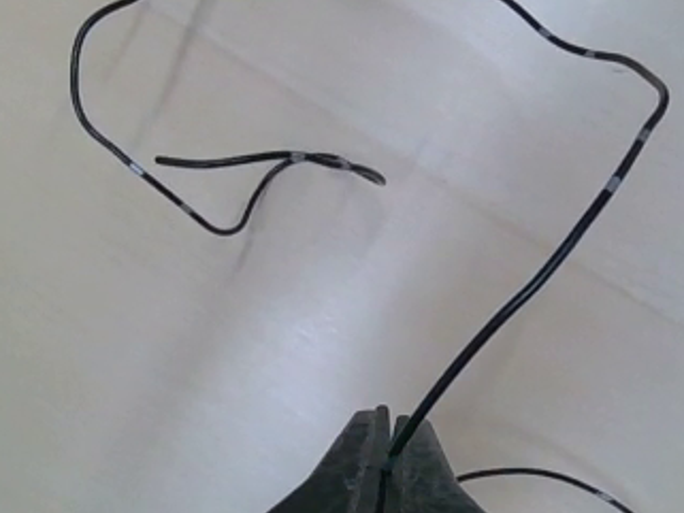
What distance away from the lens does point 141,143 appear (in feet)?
0.704

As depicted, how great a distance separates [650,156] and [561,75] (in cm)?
2.9

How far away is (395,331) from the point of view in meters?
0.206

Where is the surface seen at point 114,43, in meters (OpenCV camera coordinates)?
(-0.055, -0.051, 0.215)

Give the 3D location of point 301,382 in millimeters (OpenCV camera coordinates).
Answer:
(-10, 32, 209)

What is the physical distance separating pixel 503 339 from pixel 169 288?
0.276 ft

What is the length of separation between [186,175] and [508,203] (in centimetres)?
7.9

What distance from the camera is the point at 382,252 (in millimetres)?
207

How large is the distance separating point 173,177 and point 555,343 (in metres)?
0.103

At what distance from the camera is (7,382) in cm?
21.8

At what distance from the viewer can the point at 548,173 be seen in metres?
0.202

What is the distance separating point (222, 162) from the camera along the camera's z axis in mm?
212

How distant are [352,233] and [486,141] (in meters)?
0.040

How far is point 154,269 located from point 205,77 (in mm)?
49

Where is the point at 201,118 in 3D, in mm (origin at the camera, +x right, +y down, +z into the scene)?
(-34, -33, 213)

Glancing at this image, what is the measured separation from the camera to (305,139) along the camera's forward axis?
0.209 m

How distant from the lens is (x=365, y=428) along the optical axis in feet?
0.430

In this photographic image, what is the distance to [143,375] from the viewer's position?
0.214m
